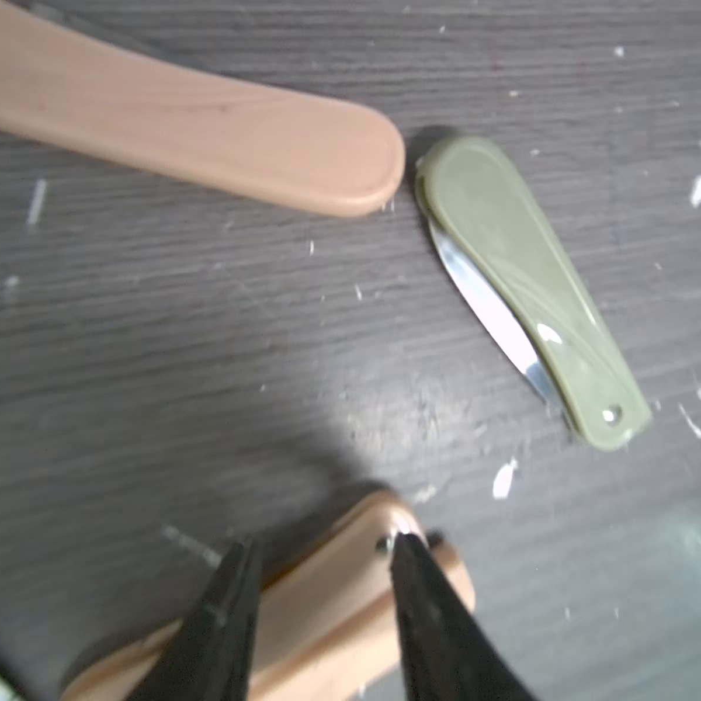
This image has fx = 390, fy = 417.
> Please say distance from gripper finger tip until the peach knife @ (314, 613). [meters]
0.016 m
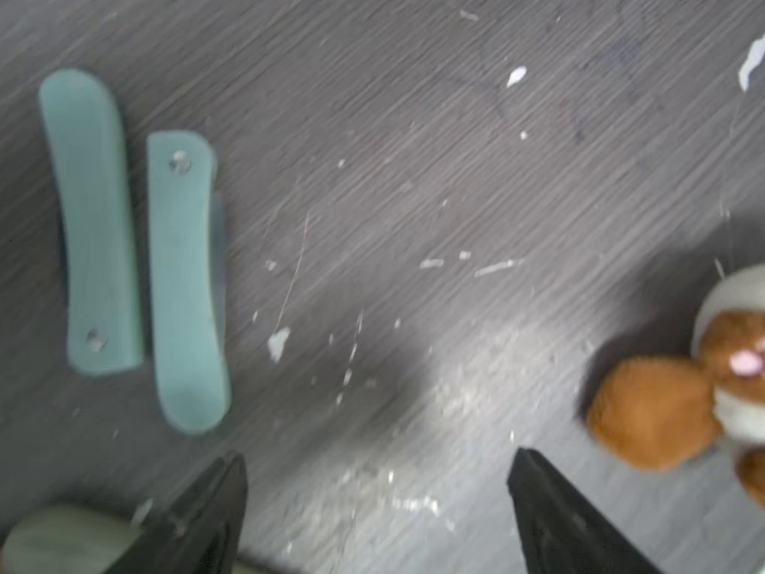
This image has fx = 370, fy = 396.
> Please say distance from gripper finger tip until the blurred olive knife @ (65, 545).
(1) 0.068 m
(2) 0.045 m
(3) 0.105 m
3
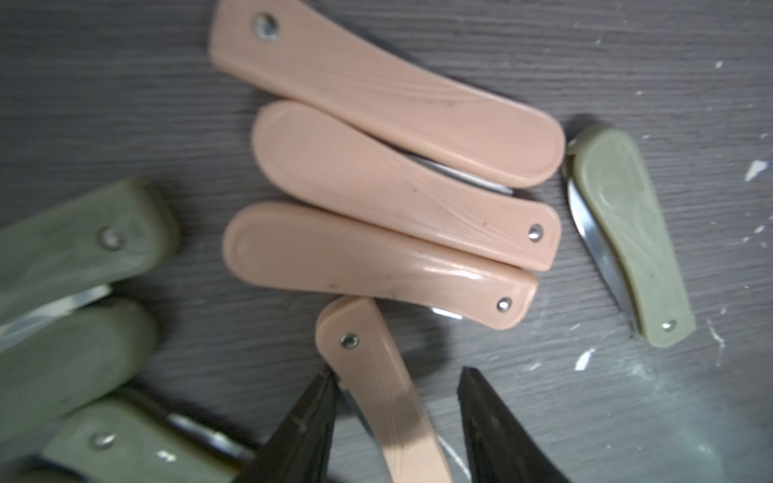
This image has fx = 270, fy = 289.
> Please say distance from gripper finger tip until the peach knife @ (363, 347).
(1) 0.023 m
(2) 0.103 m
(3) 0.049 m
1
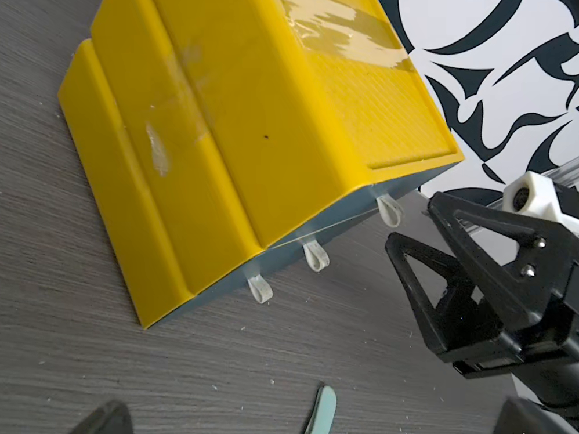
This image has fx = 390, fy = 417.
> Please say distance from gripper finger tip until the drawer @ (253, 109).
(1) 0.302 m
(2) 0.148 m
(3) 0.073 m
2
